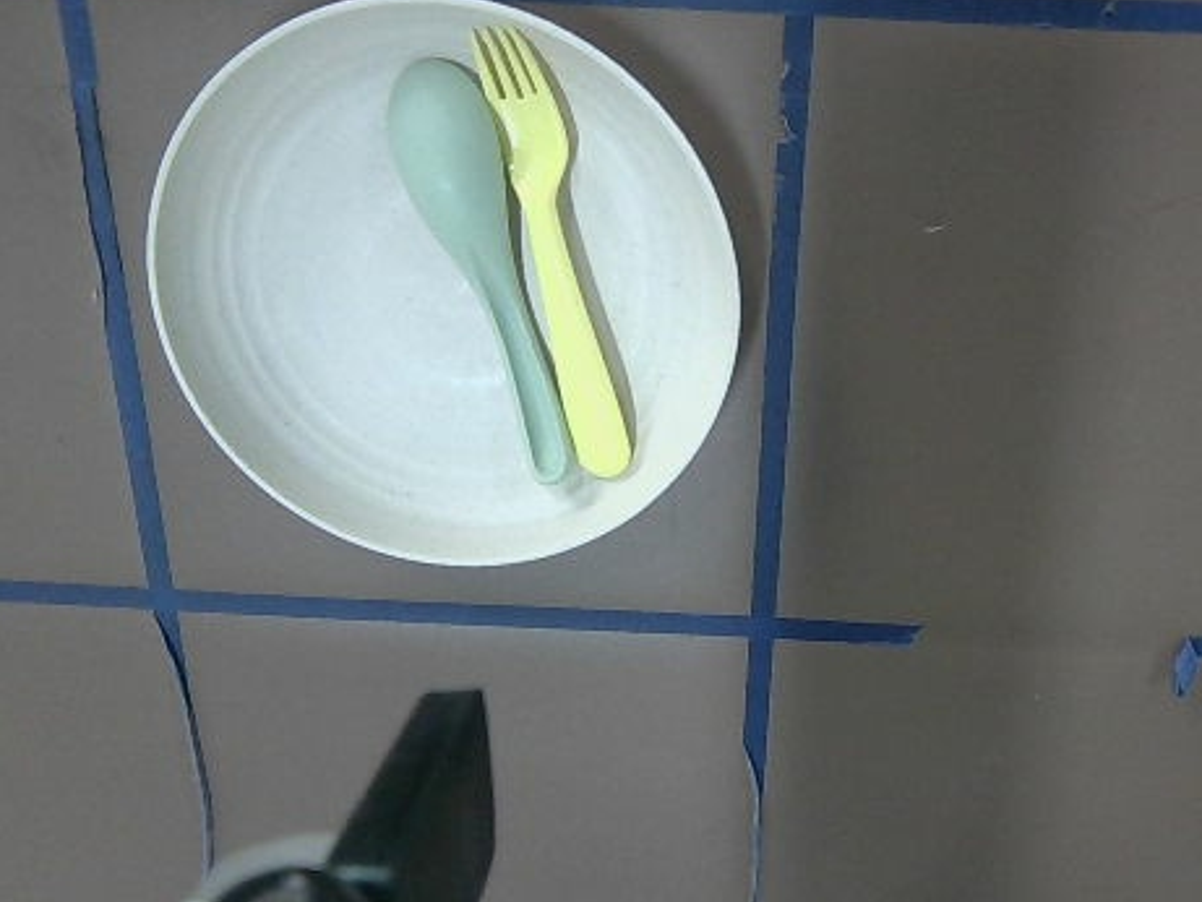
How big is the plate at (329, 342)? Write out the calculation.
True size ≈ 19.9 cm
Edges: (228, 63), (659, 495)
Apparent size = √((659 − 228)² + (495 − 63)²) = 610 px
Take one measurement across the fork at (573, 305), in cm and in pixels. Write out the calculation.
True size ≈ 15.7 cm
Edges: (503, 28), (616, 475)
Apparent size = √((616 − 503)² + (475 − 28)²) = 461 px
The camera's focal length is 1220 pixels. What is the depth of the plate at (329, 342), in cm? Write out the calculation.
Distance = focal length × true size ÷ apparent size = 1220 × 19.9 ÷ 610 = 39.8 cm
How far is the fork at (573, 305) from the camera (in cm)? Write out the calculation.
Distance = focal length × true size ÷ apparent size = 1220 × 15.7 ÷ 461 = 41.5 cm
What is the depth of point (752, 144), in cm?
41.7
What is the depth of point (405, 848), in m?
0.112
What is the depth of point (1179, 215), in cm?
42.2
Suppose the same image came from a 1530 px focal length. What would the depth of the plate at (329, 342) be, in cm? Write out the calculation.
Distance = focal length × true size ÷ apparent size = 1530 × 19.9 ÷ 610 = 49.9 cm
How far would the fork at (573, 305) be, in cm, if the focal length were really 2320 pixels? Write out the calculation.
Distance = focal length × true size ÷ apparent size = 2320 × 15.7 ÷ 461 = 79.0 cm
